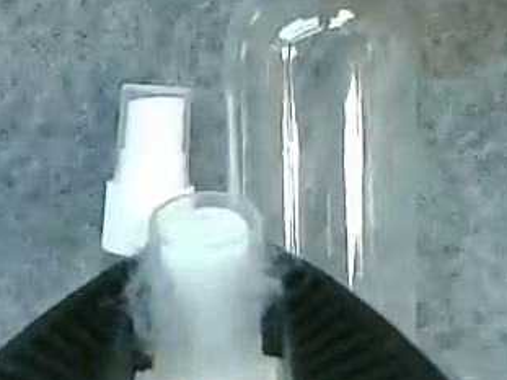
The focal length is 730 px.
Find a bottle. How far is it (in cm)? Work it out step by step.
Pixel: (321, 53)
Edges: (226, 116), (414, 117)
Size in the image = √((414 − 226)² + (117 − 116)²) = 188 px
Physical size ≈ 4.6 cm
Distance = focal length × physical size ÷ size in the image = 730 × 4.6 ÷ 188 = 17.9 cm
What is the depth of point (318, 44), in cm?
18.0
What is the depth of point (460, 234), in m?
0.183
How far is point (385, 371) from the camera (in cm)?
9.7
